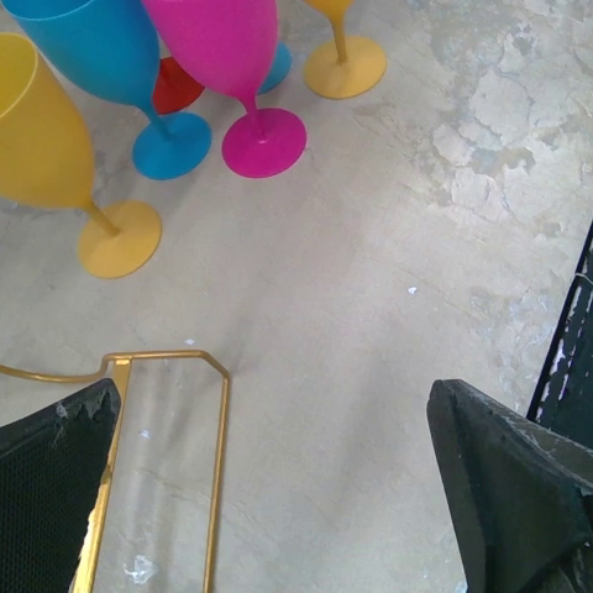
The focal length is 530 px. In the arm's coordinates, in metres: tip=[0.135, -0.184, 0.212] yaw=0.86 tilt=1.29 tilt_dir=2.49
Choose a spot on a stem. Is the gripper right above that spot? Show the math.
Stem: at (94, 213)
Going straight down, the gripper lands at: (361, 483)
Offset right in the picture: about -0.190 m
Offset up in the picture: about 0.191 m
Picture right, in the arm's axes = (cos(yaw), sin(yaw)) = (cos(0.86), sin(0.86)) = (0.652, 0.758)
Picture up, in the arm's axes = (-sin(yaw), cos(yaw)) = (-0.758, 0.652)
Move = offset right * picture right + offset up * picture up = -0.190 * (0.652, 0.758) + 0.191 * (-0.758, 0.652) = (-0.269, -0.019) m
Goal = tip + move = (0.135, -0.184) + (-0.269, -0.019) = (-0.134, -0.203) m
Distance to move = sqrt((-0.269)^2 + (-0.019)^2) = 0.270 m
Lined up (within 0.02 m)? 0.270 >= 0.02, so no
